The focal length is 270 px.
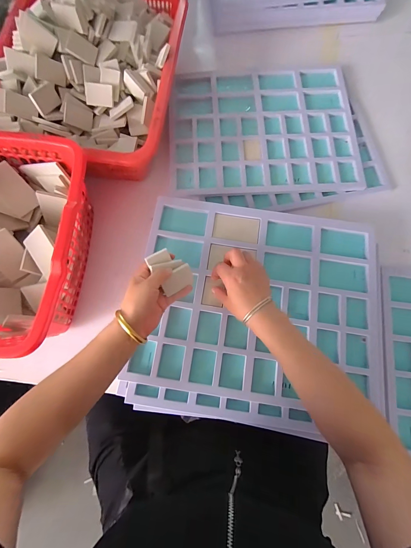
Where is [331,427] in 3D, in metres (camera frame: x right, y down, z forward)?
(0.155, 0.189, 0.331)

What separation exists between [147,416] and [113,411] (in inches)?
3.26

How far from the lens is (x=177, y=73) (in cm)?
66.5

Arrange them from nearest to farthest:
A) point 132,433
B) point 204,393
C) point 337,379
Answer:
1. point 337,379
2. point 204,393
3. point 132,433

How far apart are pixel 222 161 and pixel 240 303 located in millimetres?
352

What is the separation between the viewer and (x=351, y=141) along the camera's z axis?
611 mm

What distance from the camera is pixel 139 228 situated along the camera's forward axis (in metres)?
0.64

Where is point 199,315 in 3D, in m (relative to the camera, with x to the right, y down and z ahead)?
(-0.011, 0.074, 0.480)

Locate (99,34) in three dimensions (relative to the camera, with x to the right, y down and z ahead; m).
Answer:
(-0.206, -0.464, 0.522)

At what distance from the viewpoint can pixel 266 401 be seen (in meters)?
0.44

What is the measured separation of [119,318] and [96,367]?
6.8 cm

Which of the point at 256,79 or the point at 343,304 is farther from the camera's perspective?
the point at 256,79

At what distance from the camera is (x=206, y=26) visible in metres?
0.73

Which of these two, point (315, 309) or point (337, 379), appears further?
point (315, 309)

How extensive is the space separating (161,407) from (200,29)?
0.93 m

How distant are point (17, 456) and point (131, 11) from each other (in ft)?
2.52

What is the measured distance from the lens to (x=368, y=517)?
10.58 inches

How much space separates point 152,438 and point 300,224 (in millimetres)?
484

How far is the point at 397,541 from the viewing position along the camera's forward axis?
0.24 m

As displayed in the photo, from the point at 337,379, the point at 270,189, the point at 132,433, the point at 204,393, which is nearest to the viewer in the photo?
the point at 337,379

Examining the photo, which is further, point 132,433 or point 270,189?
point 270,189

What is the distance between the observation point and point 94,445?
0.54 metres

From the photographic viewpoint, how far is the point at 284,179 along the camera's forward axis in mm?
597
